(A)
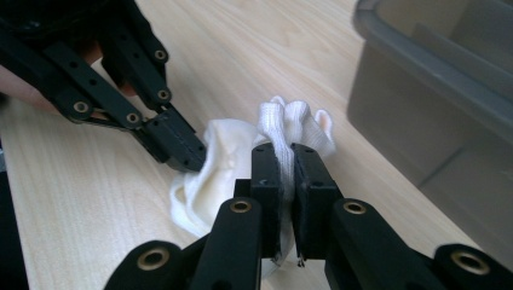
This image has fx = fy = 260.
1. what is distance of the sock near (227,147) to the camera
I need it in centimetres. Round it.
16 cm
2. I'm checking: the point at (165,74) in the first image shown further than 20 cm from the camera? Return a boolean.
False
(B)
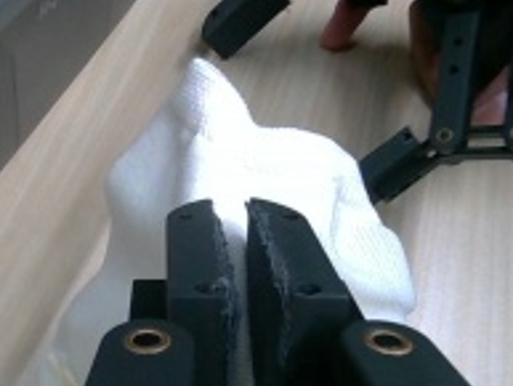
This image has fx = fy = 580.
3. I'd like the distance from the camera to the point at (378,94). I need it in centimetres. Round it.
28 cm
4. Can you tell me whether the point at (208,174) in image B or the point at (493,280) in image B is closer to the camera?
The point at (208,174) in image B
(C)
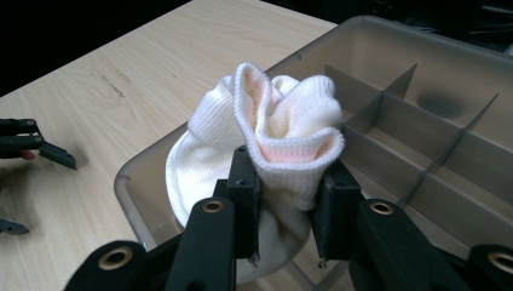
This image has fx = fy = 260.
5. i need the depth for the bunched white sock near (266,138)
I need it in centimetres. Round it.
8 cm
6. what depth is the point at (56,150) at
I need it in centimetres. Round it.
30 cm
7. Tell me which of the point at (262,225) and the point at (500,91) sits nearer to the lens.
The point at (262,225)
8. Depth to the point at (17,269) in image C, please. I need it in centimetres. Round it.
25 cm
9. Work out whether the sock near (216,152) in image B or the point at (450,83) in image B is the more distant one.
The point at (450,83) in image B
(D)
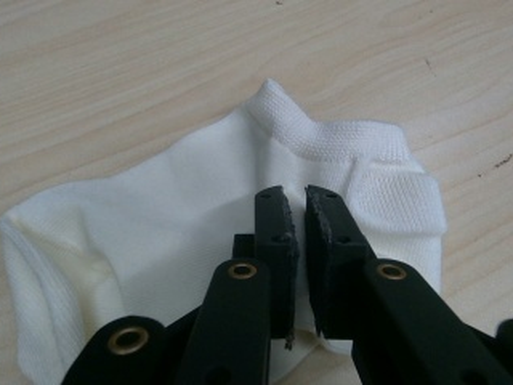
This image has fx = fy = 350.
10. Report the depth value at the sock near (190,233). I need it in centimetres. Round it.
10 cm
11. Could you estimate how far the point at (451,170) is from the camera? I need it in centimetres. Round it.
13 cm
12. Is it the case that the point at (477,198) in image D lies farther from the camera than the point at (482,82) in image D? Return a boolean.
False
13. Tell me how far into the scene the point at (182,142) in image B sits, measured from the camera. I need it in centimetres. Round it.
12 cm
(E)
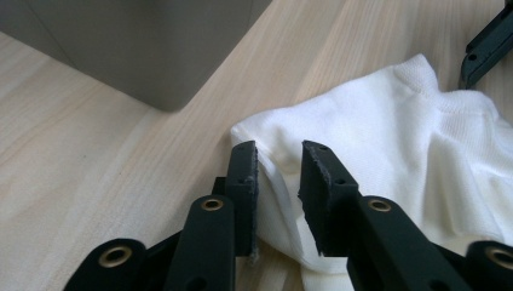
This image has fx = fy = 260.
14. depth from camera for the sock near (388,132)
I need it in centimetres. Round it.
13 cm
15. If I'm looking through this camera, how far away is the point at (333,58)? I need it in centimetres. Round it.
17 cm
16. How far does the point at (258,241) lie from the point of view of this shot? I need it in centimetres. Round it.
10 cm
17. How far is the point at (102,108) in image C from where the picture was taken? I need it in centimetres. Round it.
40 cm
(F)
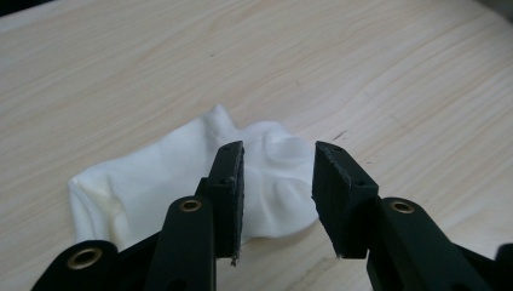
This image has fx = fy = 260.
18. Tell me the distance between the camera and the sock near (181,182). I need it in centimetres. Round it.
17 cm
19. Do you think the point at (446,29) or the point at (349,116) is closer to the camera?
The point at (349,116)
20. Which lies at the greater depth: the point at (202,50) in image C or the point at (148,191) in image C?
The point at (202,50) in image C
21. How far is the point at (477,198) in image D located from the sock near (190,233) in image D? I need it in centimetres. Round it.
10 cm
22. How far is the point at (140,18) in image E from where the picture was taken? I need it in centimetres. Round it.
8 cm
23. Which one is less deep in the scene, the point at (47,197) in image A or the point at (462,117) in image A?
The point at (462,117) in image A
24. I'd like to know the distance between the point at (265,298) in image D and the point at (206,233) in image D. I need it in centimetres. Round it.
4 cm
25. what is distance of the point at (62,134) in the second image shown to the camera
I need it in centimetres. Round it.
22 cm
